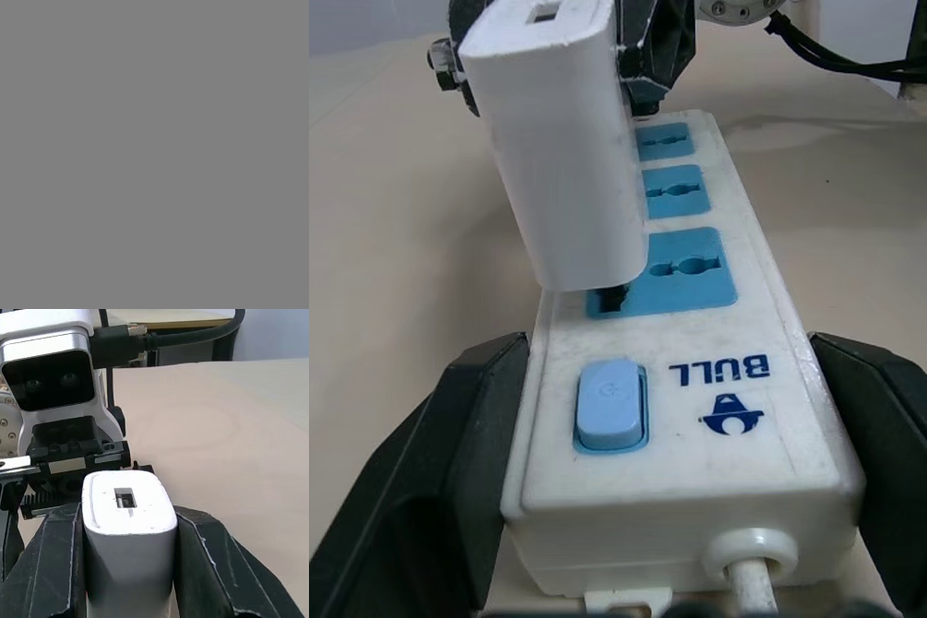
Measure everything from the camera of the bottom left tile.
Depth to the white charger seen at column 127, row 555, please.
8.0 cm
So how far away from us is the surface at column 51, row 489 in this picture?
18.0 cm
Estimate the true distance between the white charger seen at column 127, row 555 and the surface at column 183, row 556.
1.2 cm
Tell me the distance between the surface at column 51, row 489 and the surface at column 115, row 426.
4.7 cm
